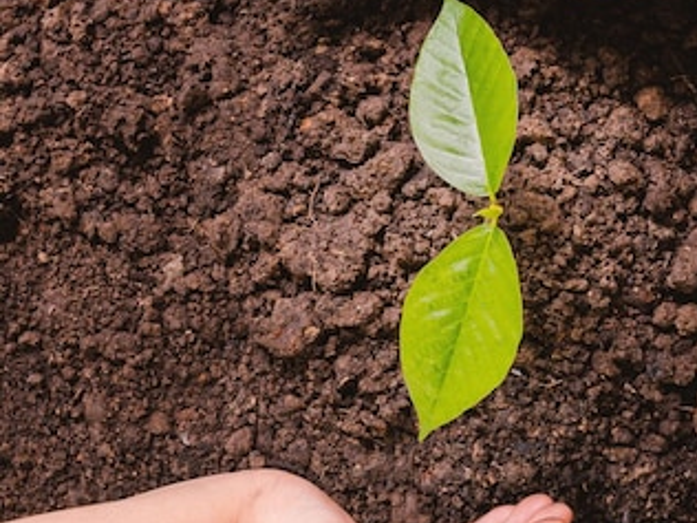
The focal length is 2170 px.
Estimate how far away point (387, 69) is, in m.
0.90
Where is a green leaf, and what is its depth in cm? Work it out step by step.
Position in the image: (462, 325)
Endpoints: (422, 438), (490, 221)
Span in the image = √((490 − 422)² + (438 − 221)²) = 227 px
Real span ≈ 8.5 cm
Distance = focal length × real span / span in the image = 2170 × 8.5 / 227 = 81.3 cm
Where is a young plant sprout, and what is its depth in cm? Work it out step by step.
Position in the image: (479, 259)
Endpoints: (448, 422), (470, 7)
Span in the image = √((470 − 448)² + (422 − 7)²) = 416 px
Real span ≈ 15.7 cm
Distance = focal length × real span / span in the image = 2170 × 15.7 / 416 = 81.9 cm
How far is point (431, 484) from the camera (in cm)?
89.2
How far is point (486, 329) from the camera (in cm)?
81.6
